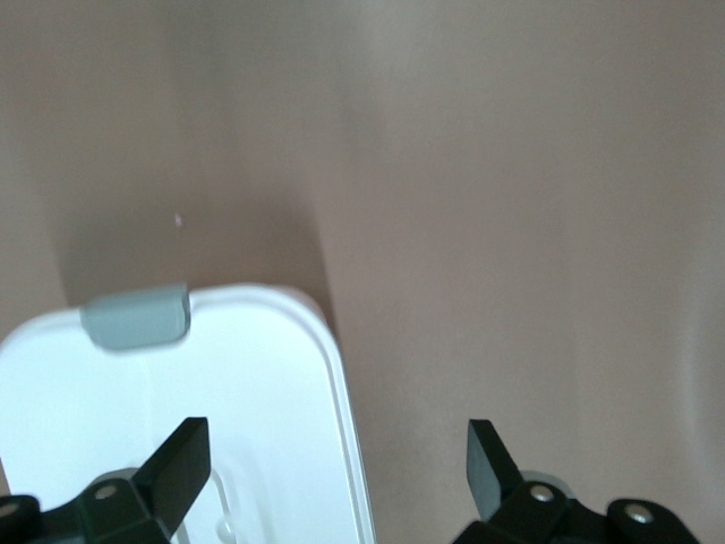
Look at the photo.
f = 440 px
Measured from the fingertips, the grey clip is 17 cm away.
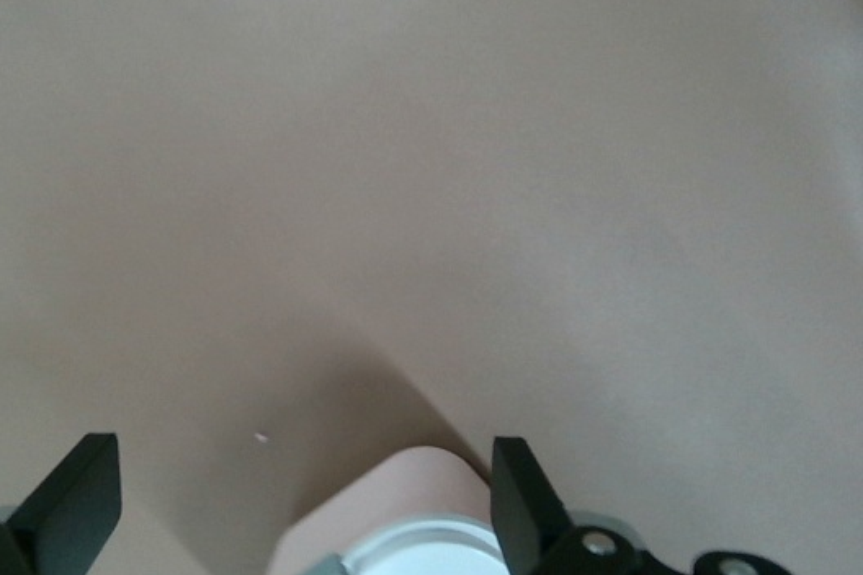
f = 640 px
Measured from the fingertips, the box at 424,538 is 25 cm away.
